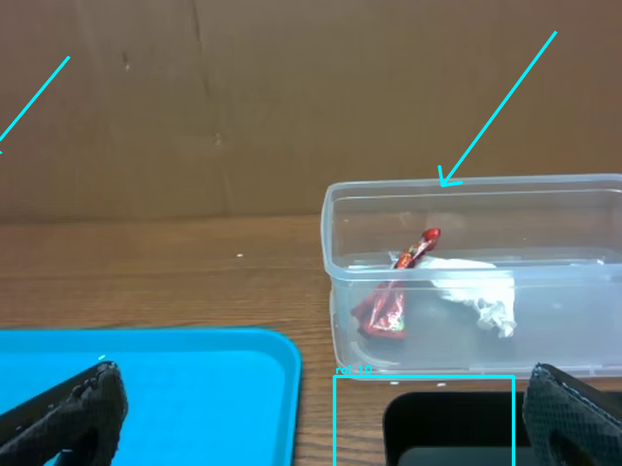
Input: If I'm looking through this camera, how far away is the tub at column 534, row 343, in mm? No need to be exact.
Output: ~316 millimeters
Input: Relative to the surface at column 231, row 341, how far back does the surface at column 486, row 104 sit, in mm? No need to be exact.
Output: ~173 millimeters
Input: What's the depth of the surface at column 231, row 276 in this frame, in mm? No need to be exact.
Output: ~498 millimeters
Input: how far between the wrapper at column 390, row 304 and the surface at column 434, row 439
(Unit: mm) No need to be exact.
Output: ~93 millimeters
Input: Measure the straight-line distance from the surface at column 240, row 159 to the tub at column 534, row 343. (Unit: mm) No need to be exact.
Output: ~442 millimeters
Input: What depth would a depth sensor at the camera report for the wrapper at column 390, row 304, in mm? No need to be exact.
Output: ~298 millimeters
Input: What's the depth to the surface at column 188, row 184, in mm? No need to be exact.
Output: ~629 millimeters
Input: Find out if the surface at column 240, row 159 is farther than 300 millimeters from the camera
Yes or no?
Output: yes
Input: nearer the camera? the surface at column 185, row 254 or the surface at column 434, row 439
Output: the surface at column 434, row 439
